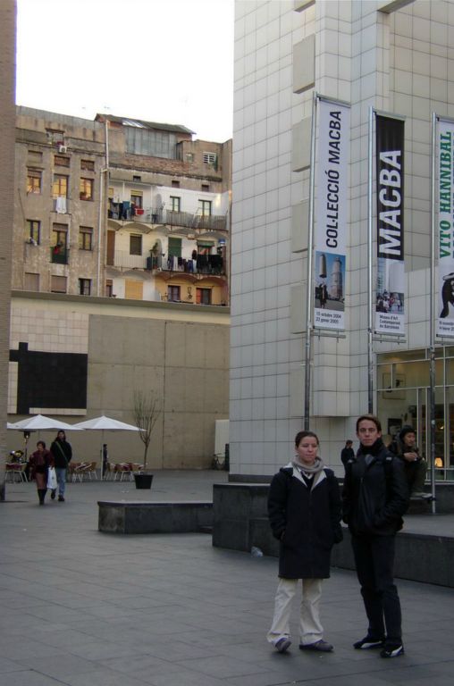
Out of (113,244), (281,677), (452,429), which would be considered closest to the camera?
(281,677)

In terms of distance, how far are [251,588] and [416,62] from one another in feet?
92.4

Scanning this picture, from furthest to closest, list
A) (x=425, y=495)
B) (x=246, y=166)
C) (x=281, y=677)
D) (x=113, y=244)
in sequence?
(x=113, y=244) → (x=246, y=166) → (x=425, y=495) → (x=281, y=677)

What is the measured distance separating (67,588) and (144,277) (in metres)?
55.7

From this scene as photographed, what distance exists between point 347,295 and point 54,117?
121 ft

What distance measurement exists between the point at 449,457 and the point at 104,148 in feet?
122

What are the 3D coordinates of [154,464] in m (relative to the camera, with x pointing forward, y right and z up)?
(52.19, -3.79, -6.31)

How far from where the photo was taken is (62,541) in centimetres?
1602

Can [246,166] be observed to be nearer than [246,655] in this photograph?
No

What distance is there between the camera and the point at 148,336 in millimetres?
52750

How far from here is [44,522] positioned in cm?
1983

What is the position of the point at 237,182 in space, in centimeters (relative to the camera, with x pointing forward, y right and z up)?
(4066, 42, 651)

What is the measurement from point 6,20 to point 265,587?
19803mm

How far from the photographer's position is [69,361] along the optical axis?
5025cm

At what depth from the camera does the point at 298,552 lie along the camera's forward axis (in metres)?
8.17

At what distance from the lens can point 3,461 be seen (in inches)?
1009

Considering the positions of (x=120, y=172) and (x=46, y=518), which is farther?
(x=120, y=172)

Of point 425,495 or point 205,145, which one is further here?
point 205,145

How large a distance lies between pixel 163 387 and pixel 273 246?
16687 mm

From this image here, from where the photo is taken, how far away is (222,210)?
70812 millimetres

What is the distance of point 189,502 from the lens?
18.2m

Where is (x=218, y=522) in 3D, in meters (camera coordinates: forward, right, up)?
(15.50, -0.13, -2.79)

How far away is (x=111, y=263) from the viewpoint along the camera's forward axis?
65188 millimetres
